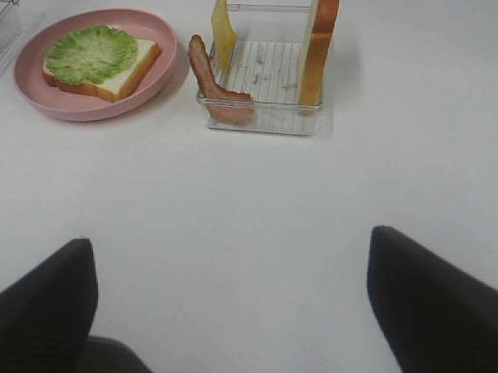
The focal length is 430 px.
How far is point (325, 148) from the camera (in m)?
0.463
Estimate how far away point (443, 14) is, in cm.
60.9
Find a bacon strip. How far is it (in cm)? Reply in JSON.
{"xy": [237, 116], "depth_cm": 46.6}
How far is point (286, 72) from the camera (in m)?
0.548
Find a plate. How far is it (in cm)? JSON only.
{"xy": [60, 104], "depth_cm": 52.3}
